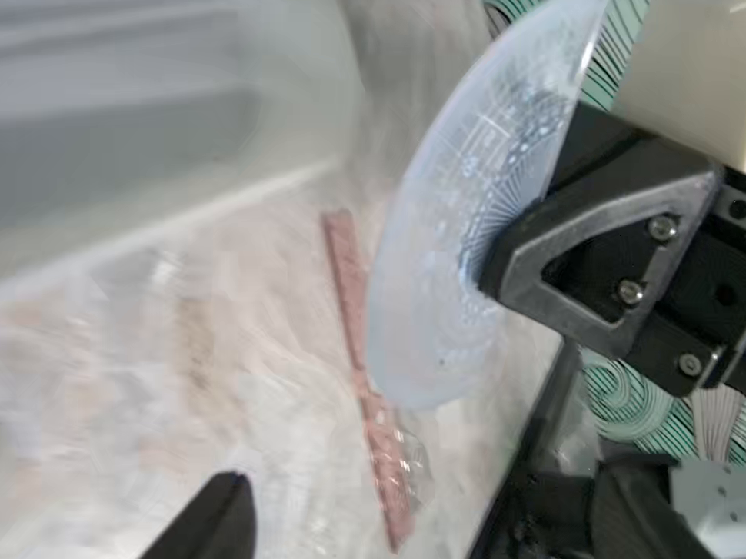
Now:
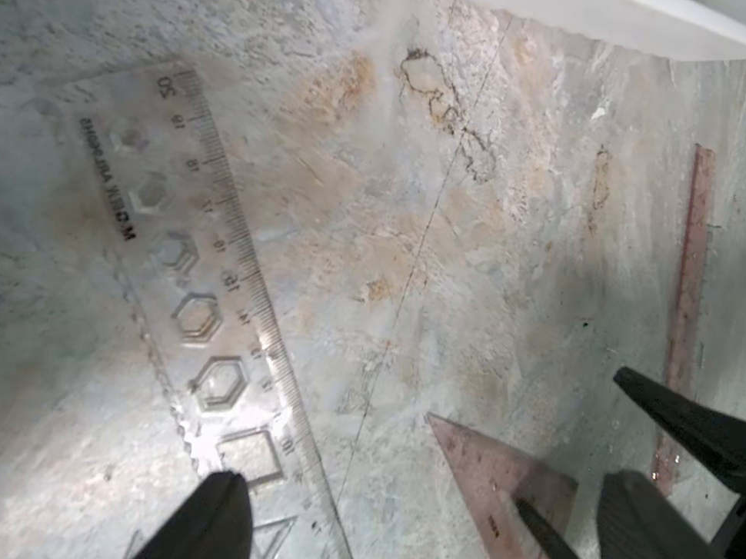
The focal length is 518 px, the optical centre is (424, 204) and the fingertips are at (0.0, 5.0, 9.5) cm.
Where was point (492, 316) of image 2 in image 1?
out of view
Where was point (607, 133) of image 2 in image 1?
[185, 281]
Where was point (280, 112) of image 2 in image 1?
out of view
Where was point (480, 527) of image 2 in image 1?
out of view
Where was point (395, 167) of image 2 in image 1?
out of view
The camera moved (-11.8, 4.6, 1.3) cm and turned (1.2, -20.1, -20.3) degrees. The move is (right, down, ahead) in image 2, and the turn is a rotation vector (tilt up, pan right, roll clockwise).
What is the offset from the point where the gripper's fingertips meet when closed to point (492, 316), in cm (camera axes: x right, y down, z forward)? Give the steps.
In image 1: out of view, so can't triangulate
Depth by eye ≈ 20.7 cm
Right of the camera ≈ 2.7 cm
Down from the camera ≈ 4.2 cm
Offset = (right, down, depth) − fingertips = (2.7, 4.2, 20.7) − (0.0, 5.0, 9.5) = (2.7, -0.8, 11.2) cm
If I closed now, would that point be between the fingertips? no
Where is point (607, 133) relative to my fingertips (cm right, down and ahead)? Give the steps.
In image 1: (185, 281)
Lens distortion: small
Corrected for the turn = (185, 281) rotated by (-1.2, 20.1, 20.3) degrees = (366, 235)
Shift in x = 366 − 607 = -241 px
Pixels from centre = 366 − 424 = -58 px
Depth = (focal length × move right − pixels from centre × move ahead) / shift = (518 × (-11.8) − (-58) × 1.3) / (-241) = (-6112.4 − (-75.4)) / (-241) = -6037 / (-241) = 25.0 cm
Right of the camera ≈ 8.9 cm
Down from the camera ≈ -3.2 cm
Offset = (right, down, depth) − fingertips = (8.9, -3.2, 25.0) − (0.0, 5.0, 9.5) = (8.9, -8.2, 15.5) cm
If I closed now, would that point be between the fingertips? no
